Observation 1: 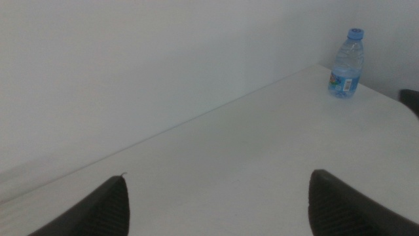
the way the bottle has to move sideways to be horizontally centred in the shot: left.
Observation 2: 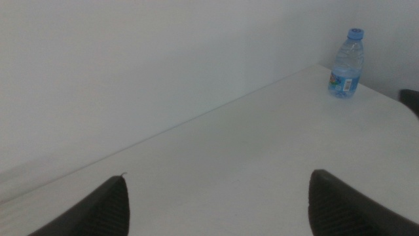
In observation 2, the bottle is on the right.
